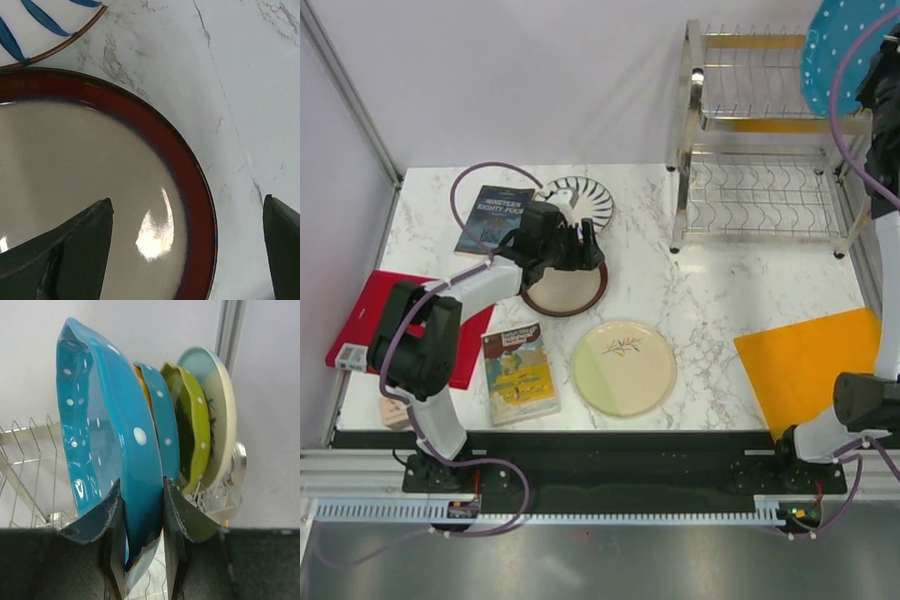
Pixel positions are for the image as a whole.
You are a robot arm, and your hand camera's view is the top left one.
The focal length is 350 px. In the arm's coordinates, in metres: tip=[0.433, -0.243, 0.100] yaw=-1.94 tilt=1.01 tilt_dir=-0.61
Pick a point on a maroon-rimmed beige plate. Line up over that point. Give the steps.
Maroon-rimmed beige plate: pixel (34, 208)
Where the gripper would land: (145, 203)
Error right in the picture ≈ -0.066 m
Error up in the picture ≈ -0.002 m
Picture right, in the arm's axes = (cos(yaw), sin(yaw)) = (cos(-1.94), sin(-1.94)) = (-0.361, -0.933)
Picture up, in the arm's axes = (-sin(yaw), cos(yaw)) = (0.933, -0.361)
Move = error right × picture right + error up × picture up = -0.066 × (-0.361, -0.933) + (-0.002) × (0.933, -0.361) = (0.022, 0.062) m
Target = tip + move = (0.433, -0.243) + (0.022, 0.062) = (0.455, -0.181) m
Distance to move = √(0.022² + 0.062²) = 0.066 m
Lined up before moving (within 0.02 m)? 0.066 ≥ 0.02, so no
